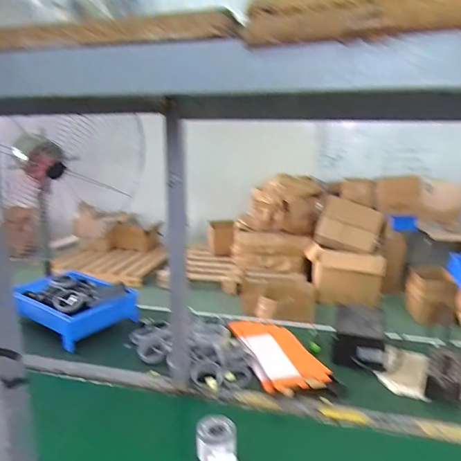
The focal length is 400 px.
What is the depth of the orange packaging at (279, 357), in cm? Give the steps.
Edge pixels: (235, 321), (307, 389)
Actual size: about 22.5 cm
Size in pixels = sqrt((307 - 235)^2 + (389 - 321)^2) = 99 px
Distance = focal length * actual size / size in pixels = 400 * 22.5 / 99 = 90.9 cm
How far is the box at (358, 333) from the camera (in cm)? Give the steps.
Edge pixels: (358, 304), (358, 368)
Actual size: about 14.7 cm
Size in pixels = 368 - 304 = 64 px
Distance = focal length * actual size / size in pixels = 400 * 14.7 / 64 = 91.9 cm
